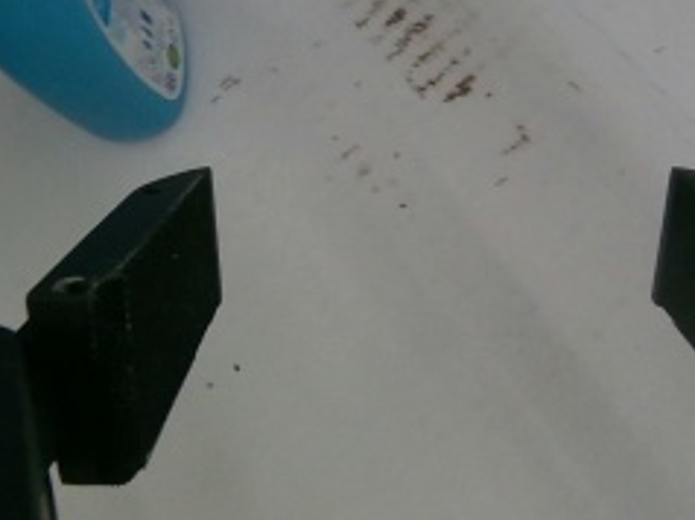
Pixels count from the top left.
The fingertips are 14 centimetres off the tabletop.
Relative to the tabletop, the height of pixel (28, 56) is 8 centimetres.
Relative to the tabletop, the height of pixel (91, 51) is 7 centimetres.
